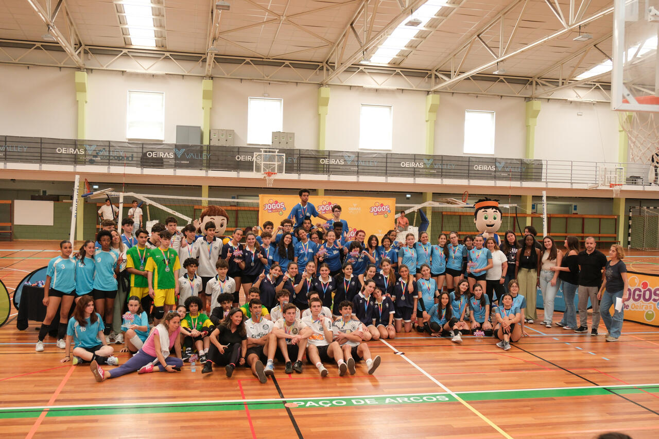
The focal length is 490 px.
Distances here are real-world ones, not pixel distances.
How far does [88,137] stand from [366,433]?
2022cm

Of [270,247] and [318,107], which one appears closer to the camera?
[270,247]

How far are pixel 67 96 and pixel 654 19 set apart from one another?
71.3ft

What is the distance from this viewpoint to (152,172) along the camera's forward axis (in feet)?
63.8

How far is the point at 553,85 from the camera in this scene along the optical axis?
24.6 m

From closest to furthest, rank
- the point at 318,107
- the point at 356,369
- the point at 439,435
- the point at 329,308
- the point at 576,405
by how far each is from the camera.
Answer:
1. the point at 439,435
2. the point at 576,405
3. the point at 356,369
4. the point at 329,308
5. the point at 318,107

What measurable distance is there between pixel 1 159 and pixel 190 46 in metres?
8.58

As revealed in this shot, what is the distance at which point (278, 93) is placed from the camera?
2238 centimetres

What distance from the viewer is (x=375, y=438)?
15.1 ft

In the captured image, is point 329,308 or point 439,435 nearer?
point 439,435

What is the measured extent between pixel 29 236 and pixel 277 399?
2113cm

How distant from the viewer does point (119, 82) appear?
21.2 meters

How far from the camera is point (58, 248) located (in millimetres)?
18984

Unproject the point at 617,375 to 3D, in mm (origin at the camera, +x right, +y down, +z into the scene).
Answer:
(3917, 2125, 6680)

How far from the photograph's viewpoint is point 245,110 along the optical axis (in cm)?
2212

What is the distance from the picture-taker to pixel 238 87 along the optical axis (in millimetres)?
22047

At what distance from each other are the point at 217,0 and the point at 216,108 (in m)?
6.58

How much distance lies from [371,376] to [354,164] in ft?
50.6

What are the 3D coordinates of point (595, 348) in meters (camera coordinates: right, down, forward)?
(4.35, 2.10, 8.02)

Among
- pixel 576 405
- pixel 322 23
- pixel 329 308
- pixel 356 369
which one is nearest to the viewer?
pixel 576 405

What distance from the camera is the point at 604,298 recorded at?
8414 mm

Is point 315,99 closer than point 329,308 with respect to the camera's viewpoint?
No

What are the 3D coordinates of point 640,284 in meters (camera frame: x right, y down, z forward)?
(6.31, 1.32, 9.96)
